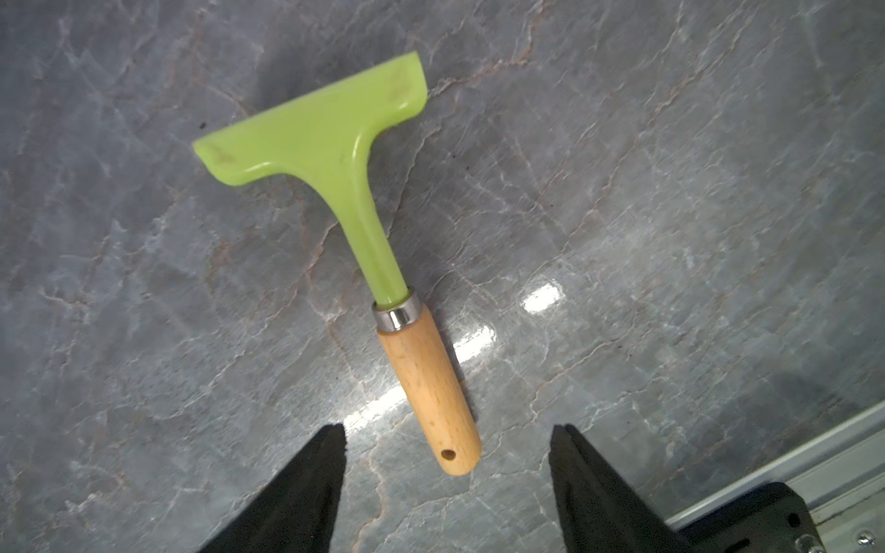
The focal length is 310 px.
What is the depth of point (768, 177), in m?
0.144
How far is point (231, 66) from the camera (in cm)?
12.5
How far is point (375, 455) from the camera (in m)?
0.167
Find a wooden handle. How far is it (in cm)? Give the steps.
Location: (427, 384)
Opposite edges: (407, 399), (456, 376)
Size in the image = √((456 − 407)² + (399 − 376)²) = 54 px
Physical size ≈ 2.3 cm
Distance from the camera = focal length × physical size / size in the image = 310 × 2.3 / 54 = 13.2 cm
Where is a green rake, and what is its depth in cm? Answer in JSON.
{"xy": [336, 144], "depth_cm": 10.1}
